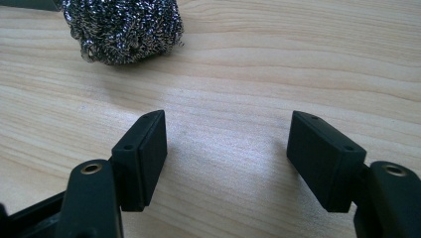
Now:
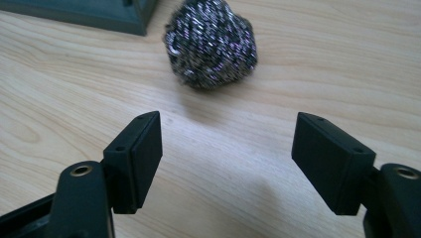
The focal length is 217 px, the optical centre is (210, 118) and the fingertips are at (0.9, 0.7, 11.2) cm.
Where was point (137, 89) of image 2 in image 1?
[43, 74]
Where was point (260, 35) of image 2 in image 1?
[196, 1]
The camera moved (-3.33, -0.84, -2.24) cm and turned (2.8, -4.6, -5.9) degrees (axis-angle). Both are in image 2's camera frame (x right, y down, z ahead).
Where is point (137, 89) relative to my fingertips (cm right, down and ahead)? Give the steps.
Same point in image 1: (43, 74)
Lens distortion: small
Without the rotation = (43, 74) rotated by (-2.8, 4.6, 5.9) degrees = (75, 72)
Parallax in x = 75 − 137 = -62 px
Pixels from centre = 75 − 210 = -135 px
Depth = (focal length × move right − pixels from centre × move ahead) ÷ parallax = (217 × (-3.33) − (-135) × (-2.24)) ÷ (-62) = (-722.61 − 302.4) ÷ (-62) = -1025.01 ÷ (-62) = 16.5 cm
Right of the camera = (x − centre x) × depth ÷ focal length = (137 − 210) × 16.5 ÷ 217 = -5.6 cm
Down from the camera = (y − centre y) × depth ÷ focal length = (89 − 118) × 16.5 ÷ 217 = -2.2 cm
Offset = (right, down, depth) − fingertips = (-5.6, -2.2, 16.5) − (0.9, 0.7, 11.2) = (-6.5, -2.9, 5.3) cm
Between the fingers? no
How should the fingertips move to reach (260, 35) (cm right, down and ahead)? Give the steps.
Same point in image 1: (196, 1)
Lens distortion: small
Without the rotation = (196, 1) rotated by (-2.8, 4.6, 5.9) degrees = (225, 14)
Parallax in x = 225 − 260 = -35 px
Pixels from centre = 225 − 210 = 15 px
Depth = (focal length × move right − pixels from centre × move ahead) ÷ parallax = (217 × (-3.33) − 15 × (-2.24)) ÷ (-35) = (-722.61 − (-33.6)) ÷ (-35) = -689.01 ÷ (-35) = 19.7 cm
Right of the camera ≈ 4.6 cm
Down from the camera ≈ -7.7 cm
Offset = (right, down, depth) − fingertips = (4.6, -7.7, 19.7) − (0.9, 0.7, 11.2) = (3.7, -8.4, 8.5) cm
Between the fingers? no
